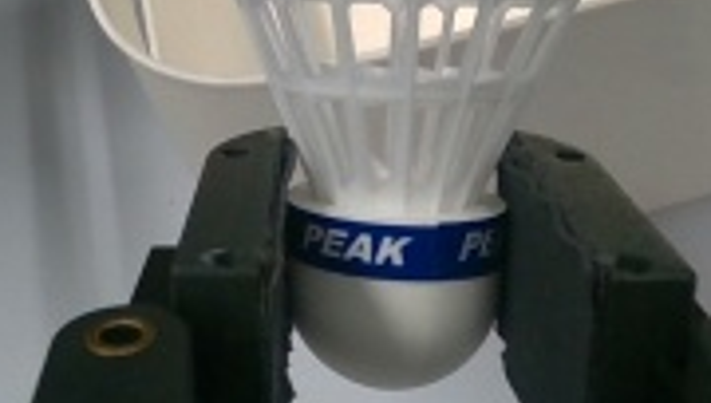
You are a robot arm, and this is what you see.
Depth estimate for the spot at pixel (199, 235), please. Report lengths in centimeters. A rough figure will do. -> 8 centimeters
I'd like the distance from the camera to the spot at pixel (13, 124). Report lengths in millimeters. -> 338 millimeters
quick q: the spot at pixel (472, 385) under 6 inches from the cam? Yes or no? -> no
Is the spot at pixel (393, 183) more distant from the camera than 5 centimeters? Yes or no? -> yes
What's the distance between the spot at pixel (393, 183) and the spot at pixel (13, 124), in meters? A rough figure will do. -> 0.29 meters
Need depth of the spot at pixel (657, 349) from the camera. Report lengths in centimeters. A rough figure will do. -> 7 centimeters
